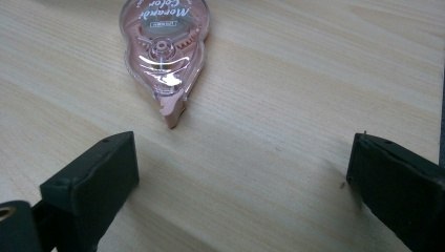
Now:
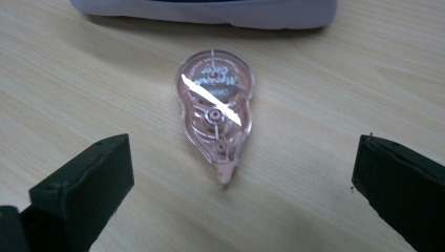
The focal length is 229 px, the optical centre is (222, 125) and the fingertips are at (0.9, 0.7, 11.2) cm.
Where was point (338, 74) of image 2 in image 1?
[306, 12]
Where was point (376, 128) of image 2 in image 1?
[345, 64]
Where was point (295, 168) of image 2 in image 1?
[254, 105]
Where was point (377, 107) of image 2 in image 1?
[347, 44]
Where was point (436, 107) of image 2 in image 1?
[410, 43]
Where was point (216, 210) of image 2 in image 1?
[161, 150]
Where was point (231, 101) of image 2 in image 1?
[182, 34]
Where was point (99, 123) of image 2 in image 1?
[32, 66]
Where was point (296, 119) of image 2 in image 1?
[257, 55]
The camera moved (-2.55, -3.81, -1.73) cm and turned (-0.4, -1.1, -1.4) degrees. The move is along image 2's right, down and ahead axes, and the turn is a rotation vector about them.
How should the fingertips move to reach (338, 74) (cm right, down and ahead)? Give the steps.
Same point in image 1: (306, 12)
Lens distortion: small
With the camera's turn undone = (306, 12) rotated by (0.4, 1.1, 1.4) degrees = (314, 11)
Disparity in y = 11 - 74 = -63 px
Pixels from centre = 11 - 125 = -114 px
Depth = (focal length * move down - pixels from centre * move ahead) / disparity = (229 * (-3.81) - (-114) * (-1.73)) / (-63) = (-872.49 - 197.22) / (-63) = -1069.71 / (-63) = 17.0 cm
Right of the camera = (x - centre x) * depth / focal length = (338 - 222) * 17.0 / 229 = 8.6 cm
Down from the camera = (y - centre y) * depth / focal length = (74 - 125) * 17.0 / 229 = -3.8 cm
From the fingertips = (right, down, depth) - fingertips = (8.6, -3.8, 17.0) - (0.9, 0.7, 11.2) = (7.7, -4.5, 5.8) cm
Between the fingers? no
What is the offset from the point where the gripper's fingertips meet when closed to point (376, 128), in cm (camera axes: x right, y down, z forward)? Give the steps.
Same point in image 1: (345, 64)
Lens distortion: small
With the camera's turn undone = (345, 64) rotated by (0.4, 1.1, 1.4) degrees = (352, 65)
Disparity in y = 65 - 128 = -63 px
Pixels from centre = 65 - 125 = -60 px
Depth = (focal length * move down - pixels from centre * move ahead) / disparity = (229 * (-3.81) - (-60) * (-1.73)) / (-63) = (-872.49 - 103.8) / (-63) = -976.29 / (-63) = 15.5 cm
Right of the camera = (x - centre x) * depth / focal length = (376 - 222) * 15.5 / 229 = 10.4 cm
Down from the camera = (y - centre y) * depth / focal length = (128 - 125) * 15.5 / 229 = 0.2 cm
From the fingertips = (right, down, depth) - fingertips = (10.4, 0.2, 15.5) - (0.9, 0.7, 11.2) = (9.5, -0.5, 4.3) cm
Between the fingers? no
